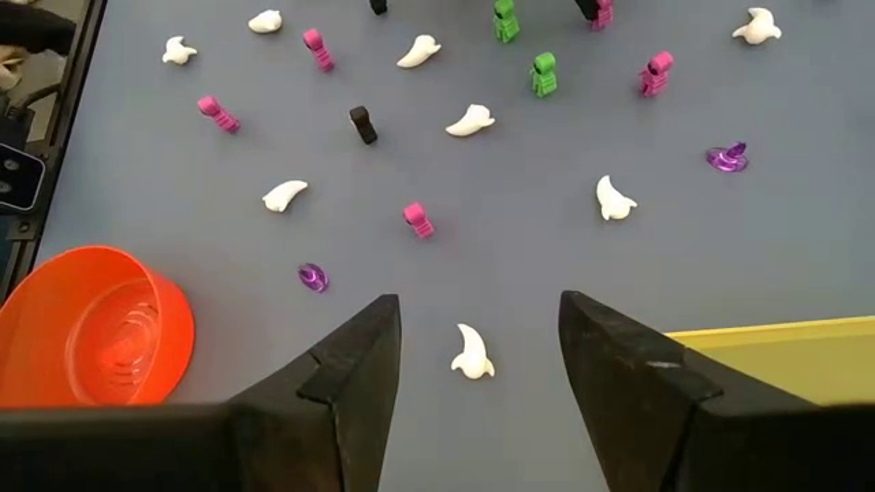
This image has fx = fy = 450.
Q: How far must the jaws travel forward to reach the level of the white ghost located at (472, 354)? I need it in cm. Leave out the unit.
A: 12.8
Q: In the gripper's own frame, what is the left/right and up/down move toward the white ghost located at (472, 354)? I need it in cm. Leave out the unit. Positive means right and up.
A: 1.1, -9.7
